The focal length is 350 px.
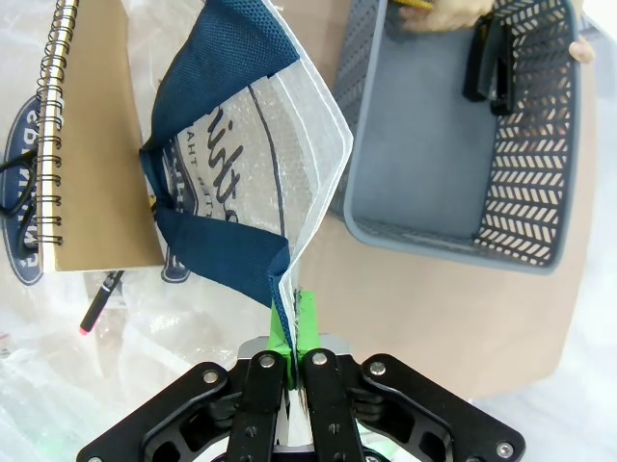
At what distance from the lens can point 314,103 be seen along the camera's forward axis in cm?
12.1

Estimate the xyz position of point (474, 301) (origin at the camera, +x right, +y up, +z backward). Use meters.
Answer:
(0.213, -0.082, -0.411)

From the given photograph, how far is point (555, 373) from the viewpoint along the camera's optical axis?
49.6 centimetres

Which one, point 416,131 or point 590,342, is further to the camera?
point 590,342

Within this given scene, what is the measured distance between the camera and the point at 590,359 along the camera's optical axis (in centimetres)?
48.0

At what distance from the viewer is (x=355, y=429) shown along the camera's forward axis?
72mm

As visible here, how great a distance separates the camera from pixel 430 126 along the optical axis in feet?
1.19

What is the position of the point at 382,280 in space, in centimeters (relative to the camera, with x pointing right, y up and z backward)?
(8.0, -4.7, -37.6)

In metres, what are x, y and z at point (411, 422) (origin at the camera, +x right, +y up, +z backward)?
(0.028, -0.051, -0.084)

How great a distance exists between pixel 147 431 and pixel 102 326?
30.0 centimetres

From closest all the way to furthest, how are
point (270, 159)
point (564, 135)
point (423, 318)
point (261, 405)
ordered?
1. point (261, 405)
2. point (270, 159)
3. point (564, 135)
4. point (423, 318)

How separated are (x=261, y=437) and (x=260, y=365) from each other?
0.099ft

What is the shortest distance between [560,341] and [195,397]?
0.62 meters

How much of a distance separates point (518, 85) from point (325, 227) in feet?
0.96

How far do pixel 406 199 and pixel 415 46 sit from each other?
7.06 inches

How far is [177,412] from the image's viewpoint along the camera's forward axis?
80 mm

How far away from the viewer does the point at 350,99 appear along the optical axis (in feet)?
0.88

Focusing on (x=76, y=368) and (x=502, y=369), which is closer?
(x=76, y=368)

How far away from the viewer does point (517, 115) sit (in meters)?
0.35

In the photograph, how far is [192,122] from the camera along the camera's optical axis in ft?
0.58

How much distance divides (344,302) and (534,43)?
0.38 meters

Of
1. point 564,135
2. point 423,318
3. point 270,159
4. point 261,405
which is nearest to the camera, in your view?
point 261,405
